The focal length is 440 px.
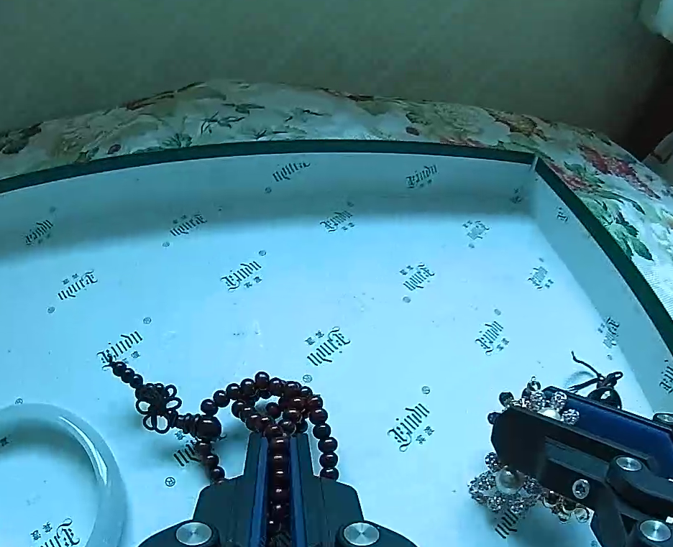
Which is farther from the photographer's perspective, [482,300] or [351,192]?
[351,192]

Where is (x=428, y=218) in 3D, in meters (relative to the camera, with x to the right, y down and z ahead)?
(0.049, -0.030, 0.233)

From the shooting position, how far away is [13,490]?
0.331ft

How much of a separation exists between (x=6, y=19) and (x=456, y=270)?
1.369ft

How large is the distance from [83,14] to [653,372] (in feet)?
1.578

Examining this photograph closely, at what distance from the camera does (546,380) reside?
0.555ft

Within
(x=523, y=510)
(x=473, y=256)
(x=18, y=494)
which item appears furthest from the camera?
(x=473, y=256)

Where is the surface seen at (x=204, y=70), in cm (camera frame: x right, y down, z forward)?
(-12.0, -20.1, 38.7)

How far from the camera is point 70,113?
0.352 meters

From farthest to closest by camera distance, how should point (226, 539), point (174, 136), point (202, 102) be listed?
point (202, 102), point (174, 136), point (226, 539)

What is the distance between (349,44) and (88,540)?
1.509ft

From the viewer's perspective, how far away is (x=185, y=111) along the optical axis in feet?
0.970

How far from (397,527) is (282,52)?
416mm

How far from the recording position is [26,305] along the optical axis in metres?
0.153

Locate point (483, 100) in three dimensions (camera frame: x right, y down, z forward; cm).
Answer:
(19.0, -22.2, 51.5)

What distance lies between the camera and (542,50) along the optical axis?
1.587ft

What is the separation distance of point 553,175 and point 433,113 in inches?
7.43

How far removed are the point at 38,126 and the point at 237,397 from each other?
327mm

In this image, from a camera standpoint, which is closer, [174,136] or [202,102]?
[174,136]

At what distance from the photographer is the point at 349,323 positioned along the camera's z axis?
0.173m

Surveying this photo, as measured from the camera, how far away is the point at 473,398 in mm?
158

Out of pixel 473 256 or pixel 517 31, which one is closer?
pixel 473 256

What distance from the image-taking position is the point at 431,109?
0.403 m
